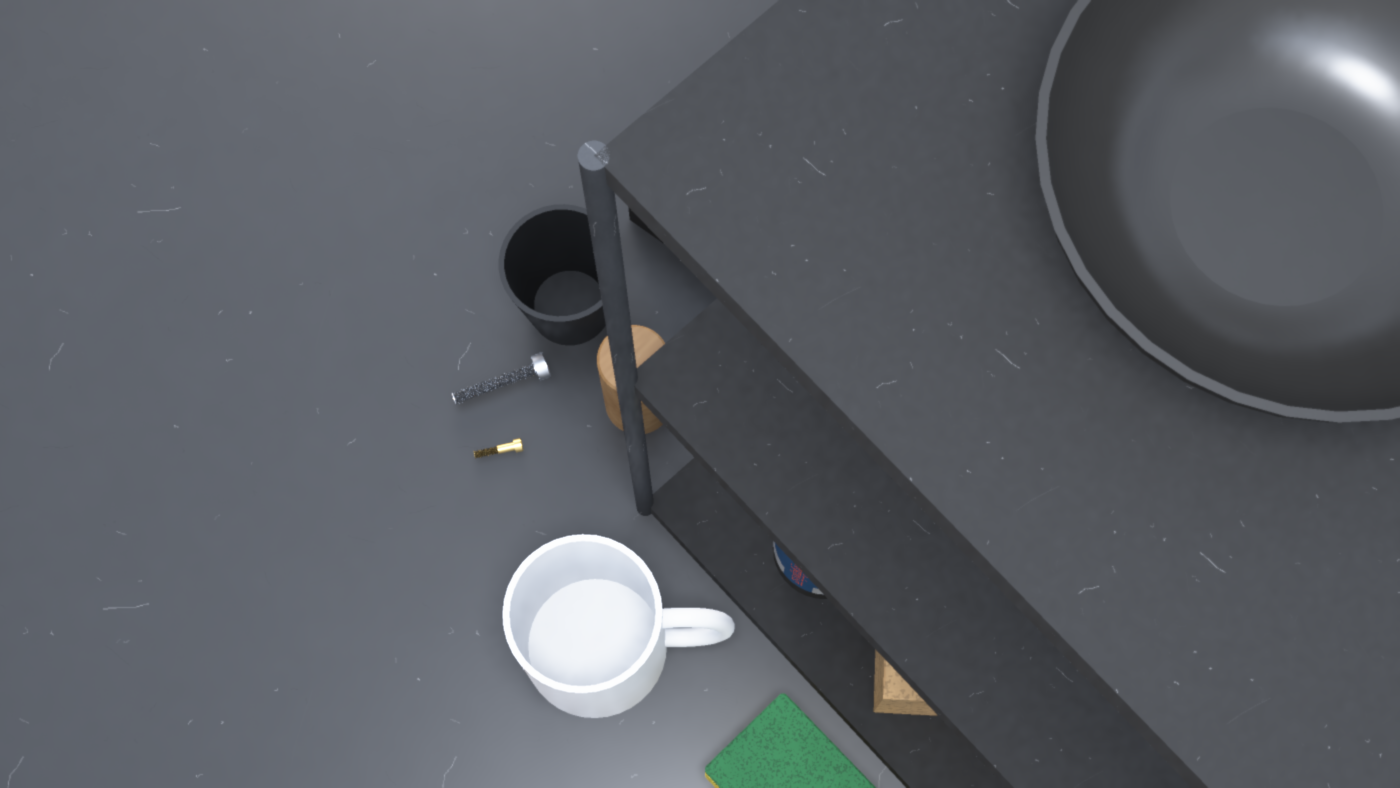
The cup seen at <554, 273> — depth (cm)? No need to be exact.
111 cm
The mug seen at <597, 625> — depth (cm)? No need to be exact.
105 cm
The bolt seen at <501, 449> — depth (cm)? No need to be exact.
108 cm
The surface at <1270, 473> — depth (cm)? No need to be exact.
57 cm
